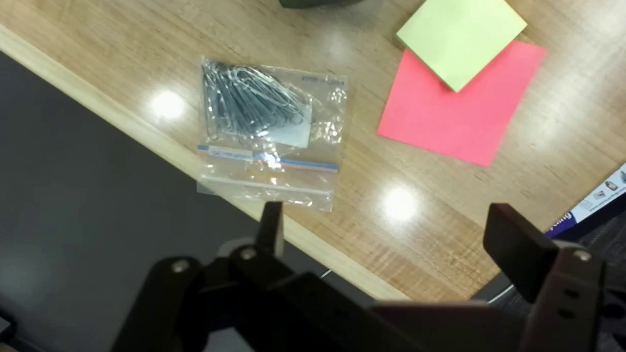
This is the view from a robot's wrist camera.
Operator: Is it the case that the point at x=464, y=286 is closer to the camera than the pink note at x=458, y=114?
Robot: No.
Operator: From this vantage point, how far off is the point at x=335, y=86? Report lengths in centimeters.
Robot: 24.4 cm.
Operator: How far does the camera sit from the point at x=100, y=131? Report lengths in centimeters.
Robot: 141.4 cm.
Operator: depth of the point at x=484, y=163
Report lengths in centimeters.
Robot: 24.4 cm.
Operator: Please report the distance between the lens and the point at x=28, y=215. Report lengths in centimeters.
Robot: 164.2 cm.
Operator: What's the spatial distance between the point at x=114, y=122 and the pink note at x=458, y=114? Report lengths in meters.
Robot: 0.251 m.
